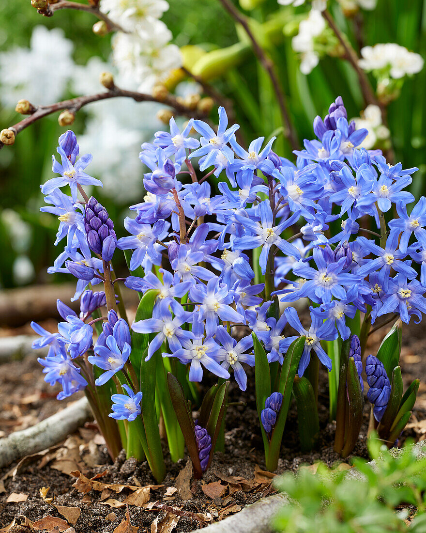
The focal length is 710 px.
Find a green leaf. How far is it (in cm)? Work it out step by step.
Position in the image: (287, 397)
Edge pixels: (270, 469), (297, 338)
Size in the image = √((297 − 270)² + (469 − 338)²) = 134 px
Physical size ≈ 7.1 cm
Depth = focal length × physical size / size in the image = 710 × 7.1 / 134 = 37.6 cm
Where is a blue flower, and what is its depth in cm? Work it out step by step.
Position in the image: (266, 234)
Edge pixels: (235, 217), (298, 250)
Size in the image = √((298 − 235)² + (250 − 217)²) = 71 px
Physical size ≈ 3.6 cm
Depth = focal length × physical size / size in the image = 710 × 3.6 / 71 = 36.0 cm
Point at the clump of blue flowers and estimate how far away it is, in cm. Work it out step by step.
Position in the image: (230, 278)
Edge pixels: (43, 363), (424, 198)
Size in the image = √((424 − 43)² + (363 − 198)²) = 415 px
Physical size ≈ 21.7 cm
Depth = focal length × physical size / size in the image = 710 × 21.7 / 415 = 37.1 cm
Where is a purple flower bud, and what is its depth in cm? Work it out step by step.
Position in the image: (377, 385)
Edge pixels: (373, 355), (379, 421)
Size in the image = √((379 − 373)² + (421 − 355)²) = 66 px
Physical size ≈ 3.6 cm
Depth = focal length × physical size / size in the image = 710 × 3.6 / 66 = 38.7 cm
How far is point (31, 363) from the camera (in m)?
0.67
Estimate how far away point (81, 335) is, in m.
0.35
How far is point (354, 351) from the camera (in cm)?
38.0
